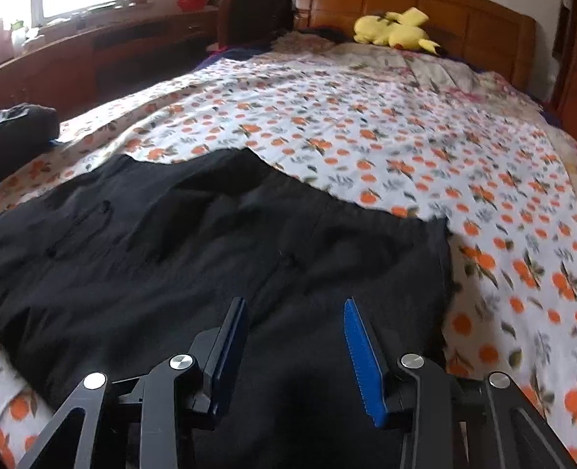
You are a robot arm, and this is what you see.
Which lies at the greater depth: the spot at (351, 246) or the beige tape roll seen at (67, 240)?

Not in this picture

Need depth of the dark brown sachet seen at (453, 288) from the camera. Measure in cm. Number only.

Can't see any dark brown sachet

Please estimate how far the spot at (441, 227) lies from the spot at (364, 242). Measure in cm. Number only.

9.7

Point to a yellow plush toy.

(395, 28)

Can you see a white sheet? (yes/no)

Yes

Does this frame include the large black garment? (yes/no)

Yes

In terms of depth, which comes first from the camera: the spot at (465, 67) or the spot at (266, 417)?

spot at (266, 417)

